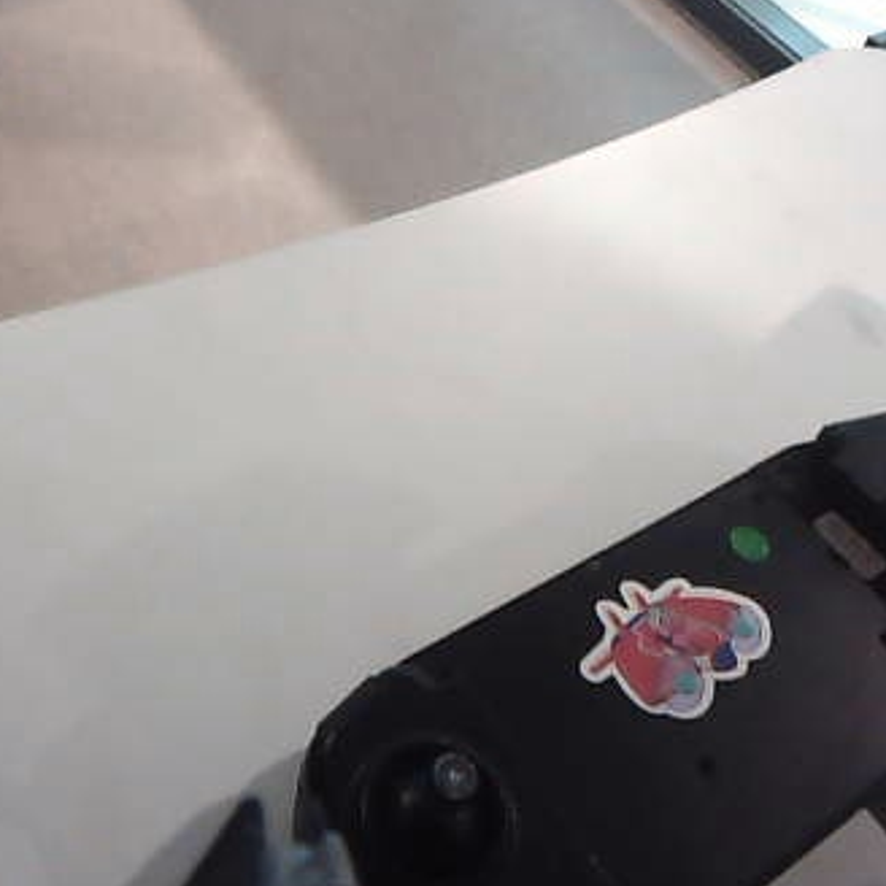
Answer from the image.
If the green light gets towed away from the middle of the image, which side goes first, left or right? right
Stitching this image onto the right end of a panorama, would the green light sit nearer the stitch line than the far edge? no
